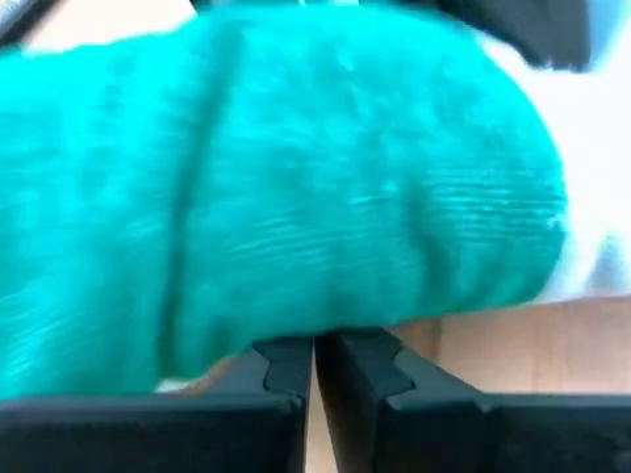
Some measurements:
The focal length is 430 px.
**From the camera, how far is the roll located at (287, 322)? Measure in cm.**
8.1cm.

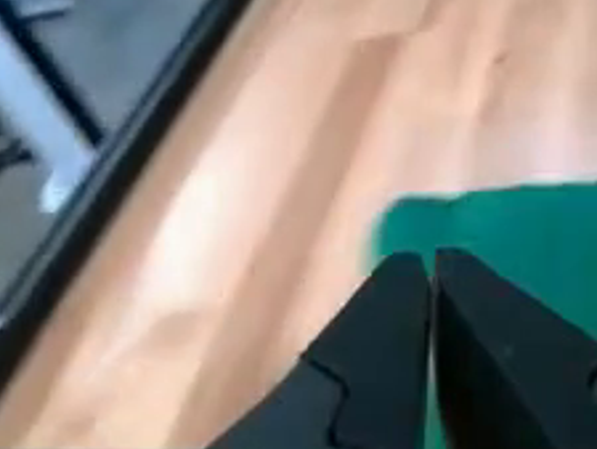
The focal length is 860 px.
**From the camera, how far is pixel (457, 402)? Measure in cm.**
9.0cm.

